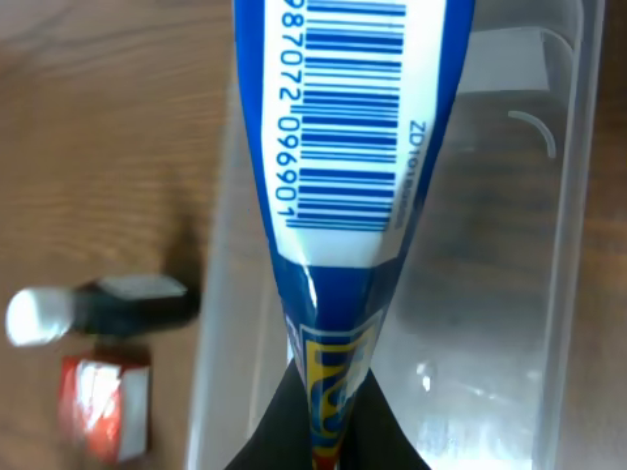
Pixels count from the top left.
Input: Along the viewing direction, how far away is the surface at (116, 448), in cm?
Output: approximately 32.3 cm
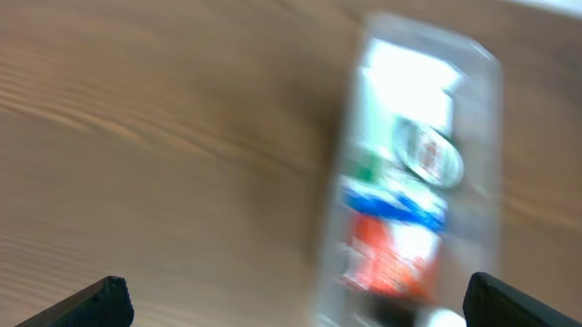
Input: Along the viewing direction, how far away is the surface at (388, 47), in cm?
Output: approximately 38.9 cm
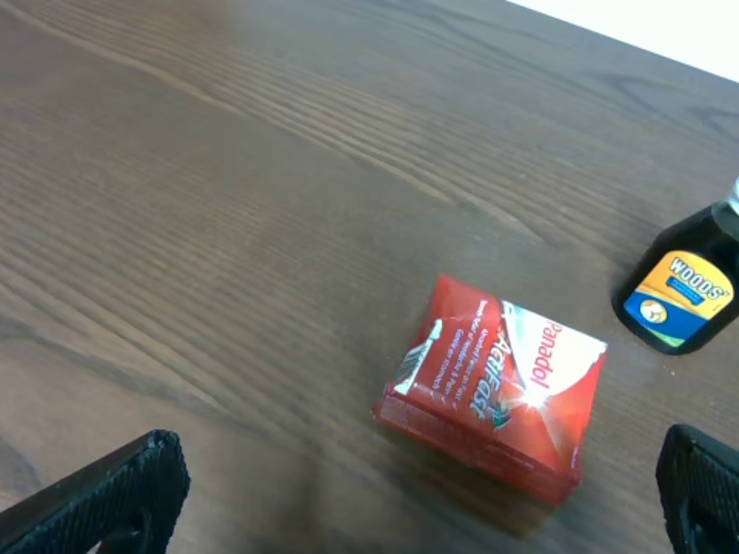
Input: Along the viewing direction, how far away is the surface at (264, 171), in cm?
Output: approximately 32.0 cm
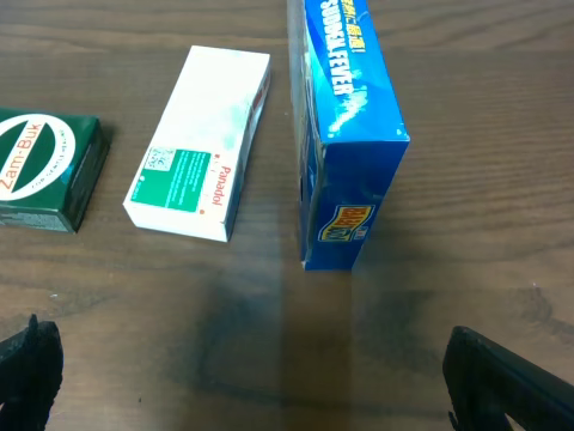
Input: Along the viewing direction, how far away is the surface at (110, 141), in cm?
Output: approximately 22.8 cm
